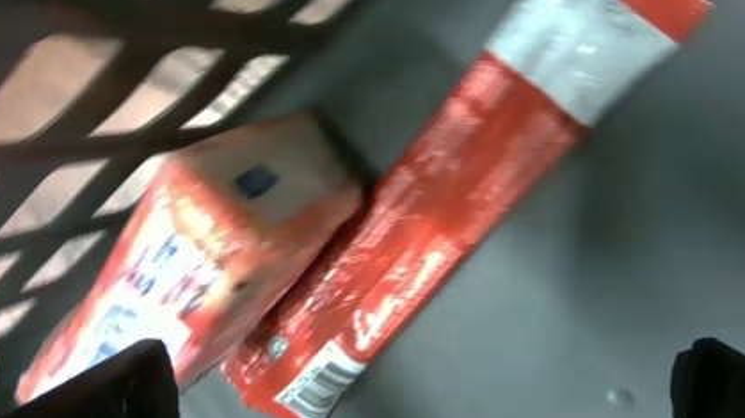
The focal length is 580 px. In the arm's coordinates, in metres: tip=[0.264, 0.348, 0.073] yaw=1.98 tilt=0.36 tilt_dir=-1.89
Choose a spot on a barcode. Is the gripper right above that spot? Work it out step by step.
Barcode: at (331, 370)
Spot straight below the gripper: (486, 256)
Error right in the picture ≈ -0.040 m
Error up in the picture ≈ -0.034 m
Picture right, in the arm's axes = (cos(yaw), sin(yaw)) = (cos(1.98), sin(1.98)) = (-0.398, 0.917)
Picture up, in the arm's axes = (-sin(yaw), cos(yaw)) = (-0.917, -0.398)
Move = error right × picture right + error up × picture up = -0.040 × (-0.398, 0.917) + (-0.034) × (-0.917, -0.398) = (0.047, -0.023) m
Target = tip + move = (0.264, 0.348) + (0.047, -0.023) = (0.311, 0.325) m
Distance to move = √(0.047² + (-0.023)²) = 0.052 m
Lined up (within 0.02 m)? 0.052 ≥ 0.02, so no
